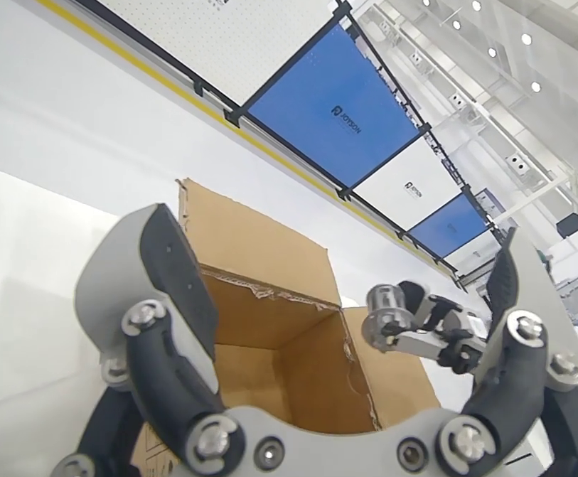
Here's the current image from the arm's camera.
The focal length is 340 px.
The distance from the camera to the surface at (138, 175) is 1.59 metres.
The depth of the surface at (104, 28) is 2.00 metres.
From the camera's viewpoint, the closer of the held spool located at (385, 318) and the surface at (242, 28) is the held spool located at (385, 318).
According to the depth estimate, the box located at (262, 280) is 0.46 metres from the camera.
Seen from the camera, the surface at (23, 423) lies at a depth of 0.35 metres.
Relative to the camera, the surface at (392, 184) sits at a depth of 3.68 metres.
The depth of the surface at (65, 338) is 0.42 metres.
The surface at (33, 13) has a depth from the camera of 1.64 metres.
